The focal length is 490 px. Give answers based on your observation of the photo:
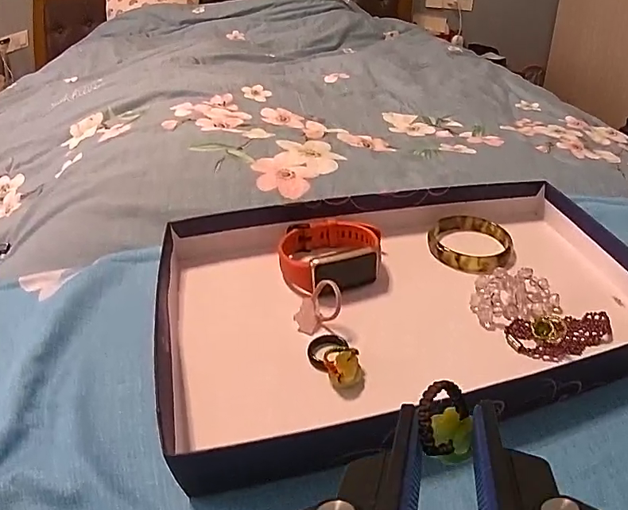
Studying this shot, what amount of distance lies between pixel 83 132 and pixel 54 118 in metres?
0.206

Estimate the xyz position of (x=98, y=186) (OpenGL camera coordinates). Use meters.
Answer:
(-0.267, 0.085, -0.555)

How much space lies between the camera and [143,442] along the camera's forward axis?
215 mm

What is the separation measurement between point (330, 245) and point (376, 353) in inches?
4.21

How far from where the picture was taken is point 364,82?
1129 millimetres

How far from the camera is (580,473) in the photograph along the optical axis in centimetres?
18.3

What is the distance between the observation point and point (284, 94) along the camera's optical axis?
942 mm

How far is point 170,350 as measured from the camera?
24.0 cm

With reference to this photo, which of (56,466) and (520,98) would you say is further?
(520,98)

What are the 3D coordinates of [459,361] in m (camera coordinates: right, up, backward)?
(0.077, -0.057, -0.250)

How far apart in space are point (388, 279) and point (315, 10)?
172.2cm

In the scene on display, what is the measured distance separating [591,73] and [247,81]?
193.4 cm

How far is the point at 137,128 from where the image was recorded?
2.232ft

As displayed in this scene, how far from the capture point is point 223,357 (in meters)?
0.261

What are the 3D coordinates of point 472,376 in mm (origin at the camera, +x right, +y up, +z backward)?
(81, -64, -239)

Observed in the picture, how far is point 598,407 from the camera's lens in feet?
0.701

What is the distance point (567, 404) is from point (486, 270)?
0.119 metres

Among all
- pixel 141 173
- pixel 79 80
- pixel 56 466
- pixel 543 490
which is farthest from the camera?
pixel 79 80

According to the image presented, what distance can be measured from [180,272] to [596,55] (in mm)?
2412

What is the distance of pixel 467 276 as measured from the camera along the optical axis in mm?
312

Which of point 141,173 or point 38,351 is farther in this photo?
point 141,173

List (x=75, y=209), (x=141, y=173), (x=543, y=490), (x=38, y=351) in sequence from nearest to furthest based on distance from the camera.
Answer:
1. (x=543, y=490)
2. (x=38, y=351)
3. (x=75, y=209)
4. (x=141, y=173)

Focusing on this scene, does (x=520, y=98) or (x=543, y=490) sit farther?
(x=520, y=98)
